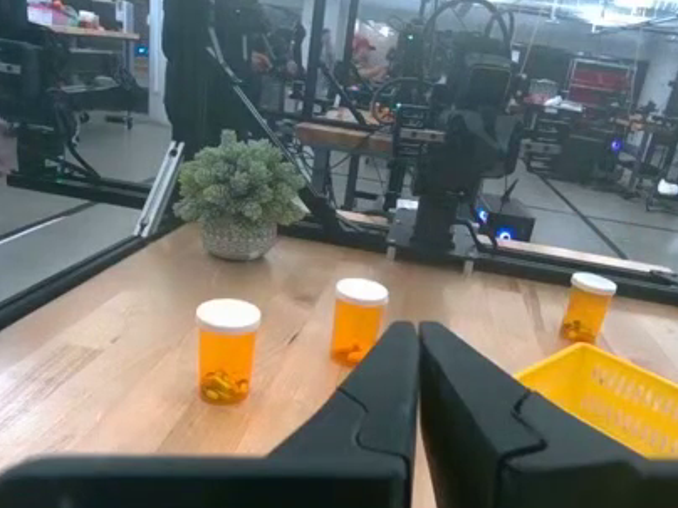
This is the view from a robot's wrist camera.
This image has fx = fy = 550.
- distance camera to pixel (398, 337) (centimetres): 9.8
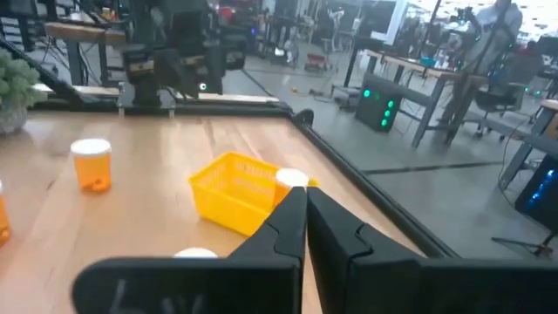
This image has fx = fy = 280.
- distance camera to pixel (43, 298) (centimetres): 25.0
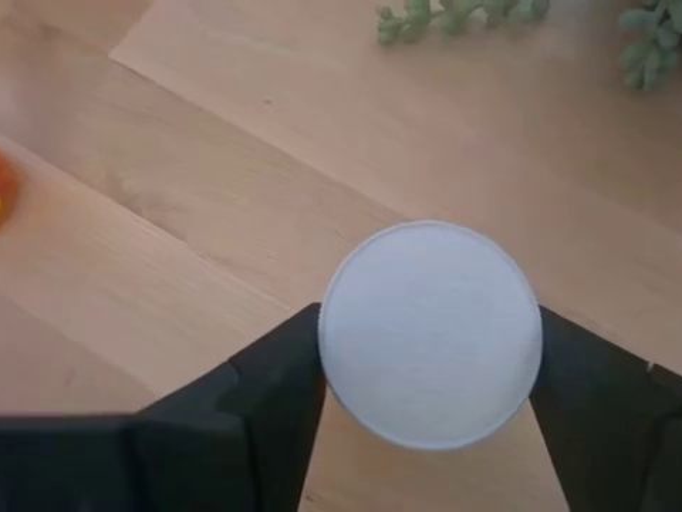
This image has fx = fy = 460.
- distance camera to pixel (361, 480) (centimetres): 13.8
